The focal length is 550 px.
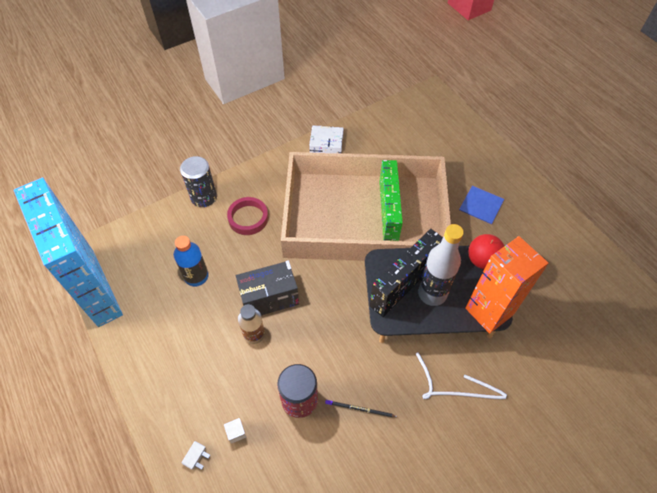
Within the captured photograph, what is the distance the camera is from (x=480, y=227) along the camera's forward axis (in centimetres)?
133.2

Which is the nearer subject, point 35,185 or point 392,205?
point 35,185

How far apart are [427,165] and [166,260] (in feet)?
2.20

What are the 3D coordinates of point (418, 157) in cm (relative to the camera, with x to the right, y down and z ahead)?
(22.0, -21.8, 135.0)

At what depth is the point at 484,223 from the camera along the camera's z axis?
133.8cm

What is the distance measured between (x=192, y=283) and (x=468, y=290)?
0.60 meters

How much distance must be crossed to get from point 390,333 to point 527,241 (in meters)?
0.45

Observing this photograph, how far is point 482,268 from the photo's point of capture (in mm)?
1150

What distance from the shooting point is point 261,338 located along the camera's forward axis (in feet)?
3.83

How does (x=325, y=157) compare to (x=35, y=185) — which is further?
(x=325, y=157)

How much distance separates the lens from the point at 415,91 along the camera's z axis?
157.9 cm

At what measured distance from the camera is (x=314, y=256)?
127.4 cm

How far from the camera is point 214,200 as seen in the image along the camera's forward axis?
1360mm

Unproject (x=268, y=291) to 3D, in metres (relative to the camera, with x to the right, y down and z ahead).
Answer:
(-0.126, 0.093, 1.148)

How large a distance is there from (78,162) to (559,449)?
7.809 feet

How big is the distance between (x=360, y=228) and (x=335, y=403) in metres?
0.43

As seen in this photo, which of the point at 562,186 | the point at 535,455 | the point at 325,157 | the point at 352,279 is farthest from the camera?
the point at 562,186

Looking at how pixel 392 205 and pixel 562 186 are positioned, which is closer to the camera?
pixel 392 205

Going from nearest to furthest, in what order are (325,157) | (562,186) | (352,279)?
(352,279) → (325,157) → (562,186)

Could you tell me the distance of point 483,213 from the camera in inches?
53.11

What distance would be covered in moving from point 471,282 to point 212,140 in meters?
1.85

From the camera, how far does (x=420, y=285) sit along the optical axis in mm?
1117

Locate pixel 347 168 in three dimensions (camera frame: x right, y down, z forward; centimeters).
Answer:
(4.9, -19.8, 138.7)
